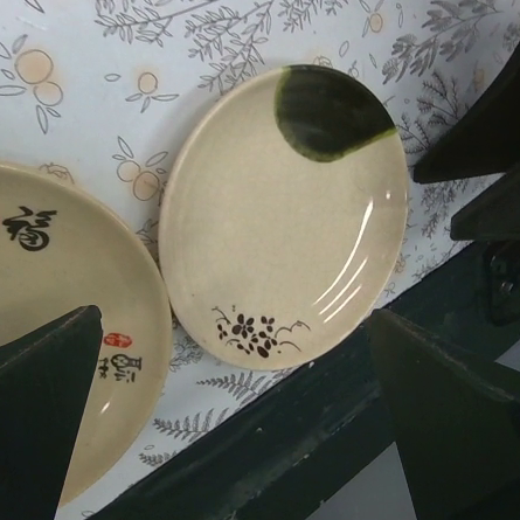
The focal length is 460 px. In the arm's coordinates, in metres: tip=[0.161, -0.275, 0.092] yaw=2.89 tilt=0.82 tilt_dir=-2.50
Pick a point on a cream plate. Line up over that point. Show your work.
Cream plate: at (285, 207)
Going straight down, the gripper lands at: (161, 276)
Error right in the image ≈ 0.076 m
Error up in the image ≈ 0.021 m
Image right, in the arm's axes = (cos(yaw), sin(yaw)) = (cos(2.89), sin(2.89)) = (-0.969, 0.249)
Image up, in the arm's axes = (-sin(yaw), cos(yaw)) = (-0.249, -0.969)
Move = error right · image right + error up · image up = 0.076 · (-0.969, 0.249) + 0.021 · (-0.249, -0.969) = (-0.079, -0.001) m
Target = tip + move = (0.161, -0.275) + (-0.079, -0.001) = (0.082, -0.276) m
Length of the move = √((-0.079)² + (-0.001)²) = 0.079 m
Lined up already (within 0.02 m)? 0.079 ≥ 0.02, so no
